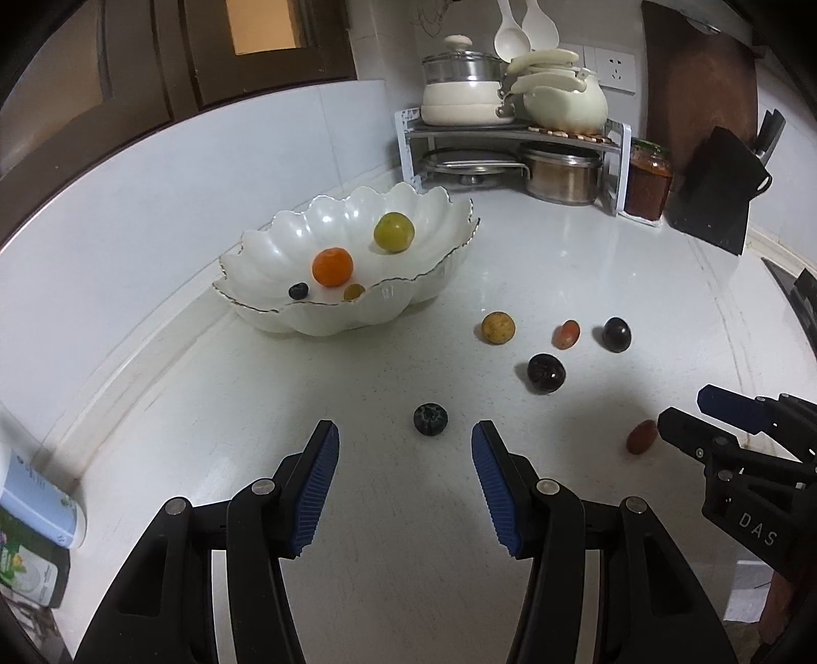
Which half of a mirrored copy of this photo contains the part of the white scalloped bowl at column 273, row 259, left or right?
1. right
2. left
1
Placing ten identical items end to end, which would make the longer row: ten of the blueberry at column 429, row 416 or the green fruit at column 395, row 229?
1. the blueberry
2. the green fruit
2
If I poke the right side of the small olive-coloured fruit at column 498, row 328, as seen in the image, does it move closer to the orange fruit at column 333, row 266?
1. no
2. yes
2
If the orange fruit at column 333, row 266 and the small olive-coloured fruit at column 498, row 328 swapped places, on which side of the small olive-coloured fruit at column 498, row 328 would the orange fruit at column 333, row 266 then be in the image, left or right?
1. left
2. right
2
At the same range, which of the blueberry or the orange fruit at column 333, row 266 would return fewer points to a depth camera?
1. the orange fruit
2. the blueberry
2
